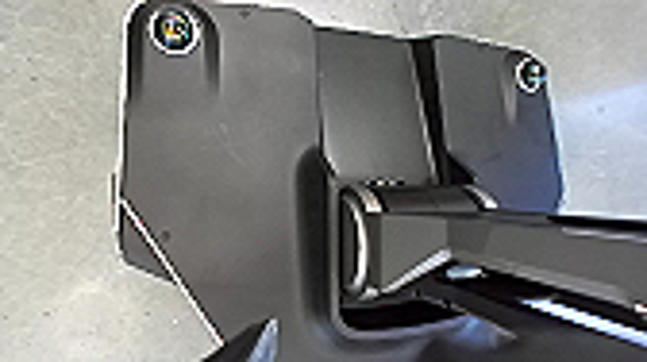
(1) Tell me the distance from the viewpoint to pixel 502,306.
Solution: about 257 mm
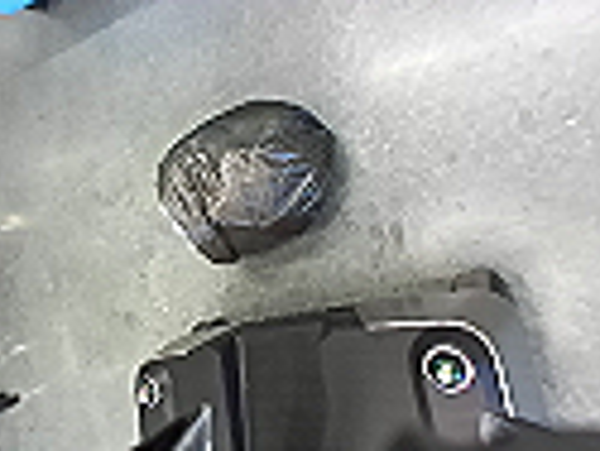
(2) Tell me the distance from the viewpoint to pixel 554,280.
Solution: about 708 mm
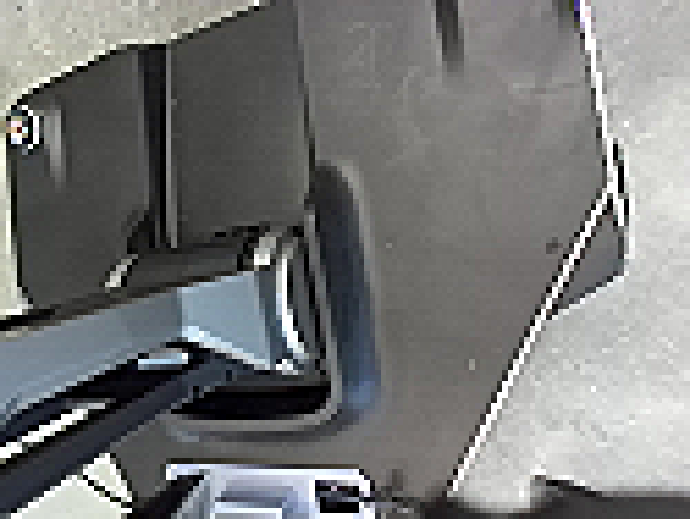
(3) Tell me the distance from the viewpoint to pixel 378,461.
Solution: about 414 mm
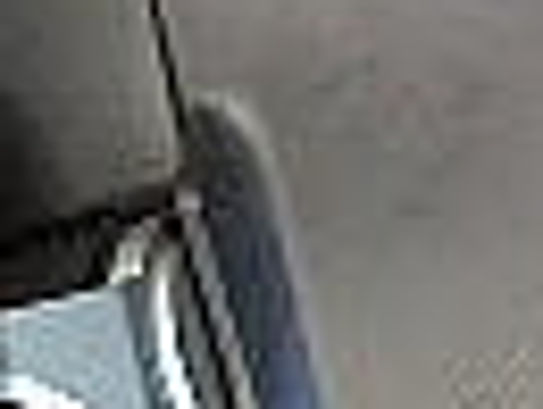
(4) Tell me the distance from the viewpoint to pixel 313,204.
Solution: about 387 mm
